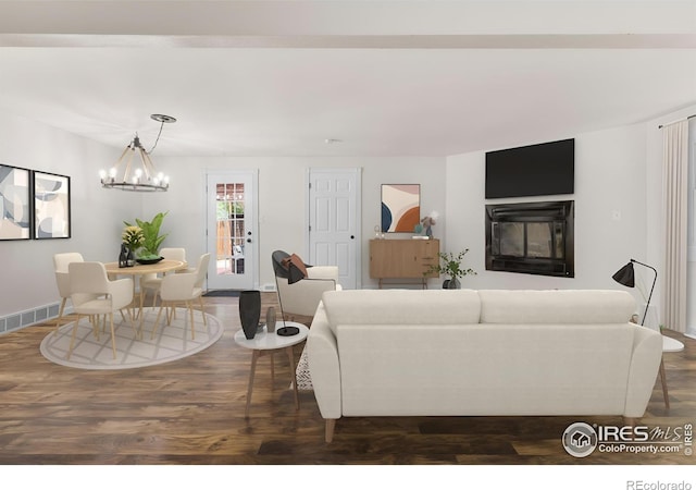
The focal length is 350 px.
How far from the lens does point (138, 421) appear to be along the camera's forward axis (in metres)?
2.19

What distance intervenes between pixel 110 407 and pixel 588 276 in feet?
18.1

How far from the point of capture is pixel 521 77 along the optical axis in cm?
305

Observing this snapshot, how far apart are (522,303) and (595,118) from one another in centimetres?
346

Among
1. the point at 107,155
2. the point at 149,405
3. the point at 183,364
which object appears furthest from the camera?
the point at 107,155

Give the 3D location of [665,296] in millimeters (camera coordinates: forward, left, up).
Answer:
(4043, -3612, -589)

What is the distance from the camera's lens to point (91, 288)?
3.26m

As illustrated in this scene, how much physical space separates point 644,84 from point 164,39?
3898 mm

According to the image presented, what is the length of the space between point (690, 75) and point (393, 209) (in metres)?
4.00

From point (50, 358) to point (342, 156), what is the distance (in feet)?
15.6

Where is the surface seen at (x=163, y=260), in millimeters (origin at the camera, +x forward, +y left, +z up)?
(4570, 2374, -203)

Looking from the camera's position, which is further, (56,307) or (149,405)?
(56,307)

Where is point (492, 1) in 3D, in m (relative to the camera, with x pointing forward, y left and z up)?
(1.93, -0.78, 1.32)

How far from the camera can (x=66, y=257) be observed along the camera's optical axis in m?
3.97

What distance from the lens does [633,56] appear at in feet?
8.79

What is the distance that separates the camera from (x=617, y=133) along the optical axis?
4.50m

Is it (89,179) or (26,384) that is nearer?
(26,384)

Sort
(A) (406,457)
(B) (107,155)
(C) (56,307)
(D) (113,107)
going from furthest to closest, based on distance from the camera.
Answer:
1. (B) (107,155)
2. (C) (56,307)
3. (D) (113,107)
4. (A) (406,457)

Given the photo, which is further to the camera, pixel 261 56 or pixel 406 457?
pixel 261 56

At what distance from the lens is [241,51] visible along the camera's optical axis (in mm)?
2607

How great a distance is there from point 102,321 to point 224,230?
8.33ft

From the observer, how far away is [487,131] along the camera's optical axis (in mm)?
4672

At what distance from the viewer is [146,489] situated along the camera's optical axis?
1.62 metres
